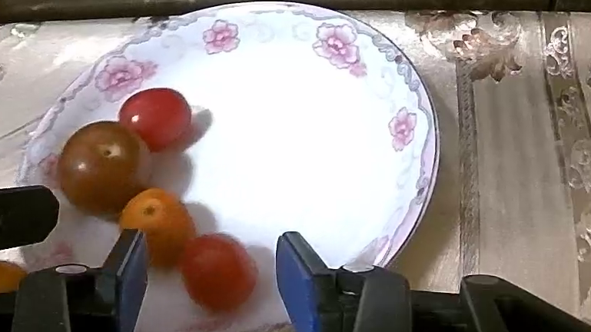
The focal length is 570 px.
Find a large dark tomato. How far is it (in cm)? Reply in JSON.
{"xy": [104, 159], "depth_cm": 22.8}
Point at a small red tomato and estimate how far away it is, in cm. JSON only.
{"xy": [156, 114], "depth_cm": 25.8}
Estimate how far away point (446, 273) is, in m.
0.197
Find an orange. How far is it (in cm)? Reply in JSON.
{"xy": [152, 210], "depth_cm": 21.7}
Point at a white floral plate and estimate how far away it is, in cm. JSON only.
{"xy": [314, 121], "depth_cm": 25.6}
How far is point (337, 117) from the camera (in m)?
0.251
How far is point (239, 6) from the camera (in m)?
0.287
